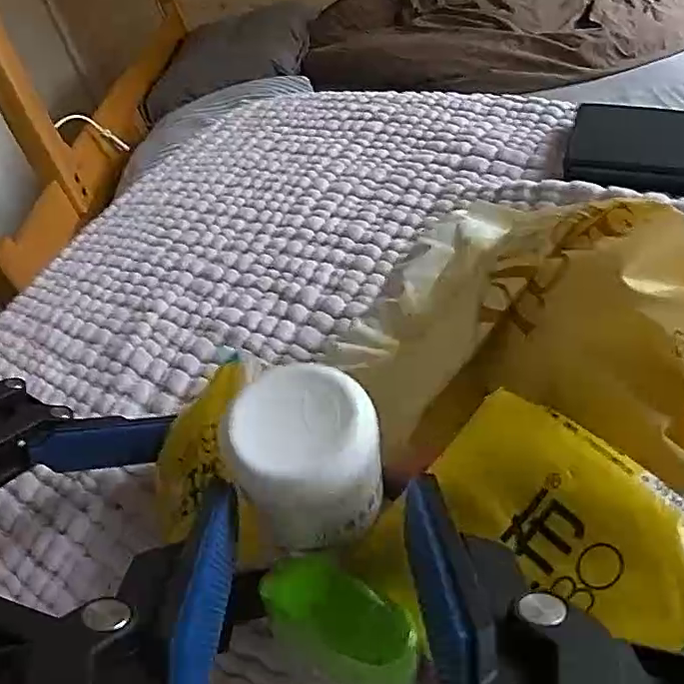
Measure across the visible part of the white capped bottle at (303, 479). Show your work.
Actual size ≈ 3.8 cm
Edge pixels: (288, 366), (313, 552)
Size in pixels = √((313 - 288)² + (552 - 366)²) = 188 px
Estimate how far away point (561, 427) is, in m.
0.123
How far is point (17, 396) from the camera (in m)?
0.202
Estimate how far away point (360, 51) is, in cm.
139.0
